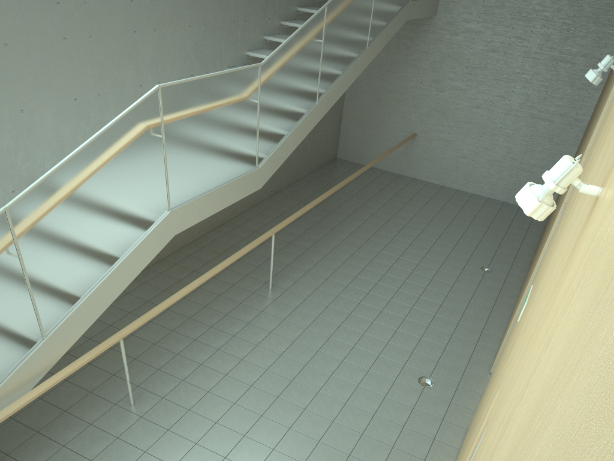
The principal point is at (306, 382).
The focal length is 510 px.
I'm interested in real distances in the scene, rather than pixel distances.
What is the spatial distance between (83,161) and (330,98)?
13.7ft

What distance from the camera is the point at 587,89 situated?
8.77 meters

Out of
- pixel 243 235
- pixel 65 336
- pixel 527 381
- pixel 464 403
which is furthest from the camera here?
pixel 243 235

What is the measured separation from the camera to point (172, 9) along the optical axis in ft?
19.0

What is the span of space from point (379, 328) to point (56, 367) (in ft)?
12.4

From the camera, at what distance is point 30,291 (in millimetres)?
3621

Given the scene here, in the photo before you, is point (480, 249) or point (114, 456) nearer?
point (114, 456)

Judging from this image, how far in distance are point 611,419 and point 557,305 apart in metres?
1.03

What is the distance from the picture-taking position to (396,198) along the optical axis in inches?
391

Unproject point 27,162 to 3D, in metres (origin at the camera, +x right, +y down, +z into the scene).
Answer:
(-2.69, -2.12, 4.91)

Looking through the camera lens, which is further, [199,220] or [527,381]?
[199,220]

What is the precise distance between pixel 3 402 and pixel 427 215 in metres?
7.94

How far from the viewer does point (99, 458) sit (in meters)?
4.50

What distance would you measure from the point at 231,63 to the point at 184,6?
1178 millimetres

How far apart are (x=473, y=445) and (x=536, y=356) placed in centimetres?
155

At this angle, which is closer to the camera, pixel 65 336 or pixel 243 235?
pixel 65 336

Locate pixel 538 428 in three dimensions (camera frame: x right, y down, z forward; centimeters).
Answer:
(39, 8, 85)

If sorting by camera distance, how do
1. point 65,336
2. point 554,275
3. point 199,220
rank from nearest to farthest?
point 554,275 → point 65,336 → point 199,220

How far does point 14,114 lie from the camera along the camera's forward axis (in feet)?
15.2

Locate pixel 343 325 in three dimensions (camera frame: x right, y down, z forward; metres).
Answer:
(0.46, -0.74, 6.46)

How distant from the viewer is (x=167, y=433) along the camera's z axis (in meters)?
4.80

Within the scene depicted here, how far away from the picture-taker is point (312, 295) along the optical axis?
6.93 m

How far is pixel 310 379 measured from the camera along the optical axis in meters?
5.60
